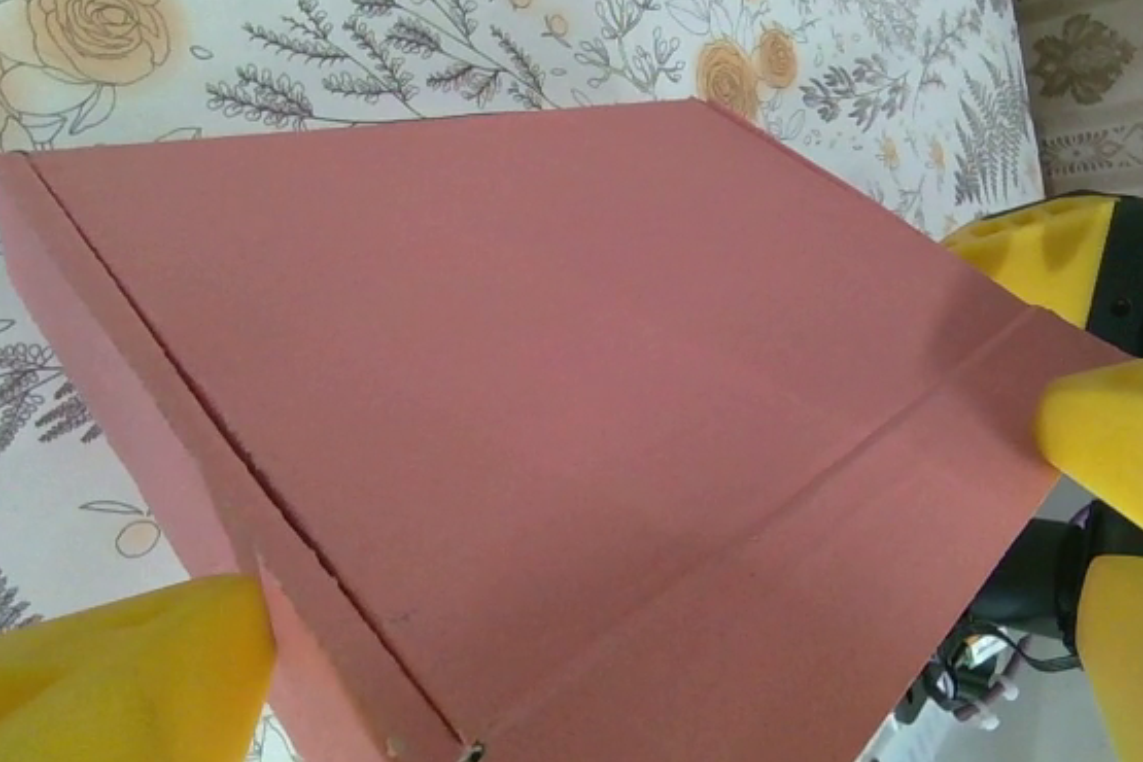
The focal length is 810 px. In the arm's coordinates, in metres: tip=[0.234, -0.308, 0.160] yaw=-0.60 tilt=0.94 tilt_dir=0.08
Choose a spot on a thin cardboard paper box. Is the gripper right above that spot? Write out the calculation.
Thin cardboard paper box: at (610, 443)
Spot straight below the gripper: (633, 594)
Error right in the picture ≈ 0.013 m, after correcting for the viewing angle (in raw pixels, the point is left of the landing spot)
Error up in the picture ≈ 0.017 m
Picture right, in the arm's axes = (cos(yaw), sin(yaw)) = (cos(-0.60), sin(-0.60)) = (0.825, -0.565)
Picture up, in the arm's axes = (-sin(yaw), cos(yaw)) = (0.565, 0.825)
Move = error right × picture right + error up × picture up = 0.013 × (0.825, -0.565) + 0.017 × (0.565, 0.825) = (0.020, 0.007) m
Target = tip + move = (0.234, -0.308) + (0.020, 0.007) = (0.254, -0.301) m
Distance to move = √(0.020² + 0.007²) = 0.021 m
Lined up (within 0.02 m)? 0.021 ≥ 0.02, so no
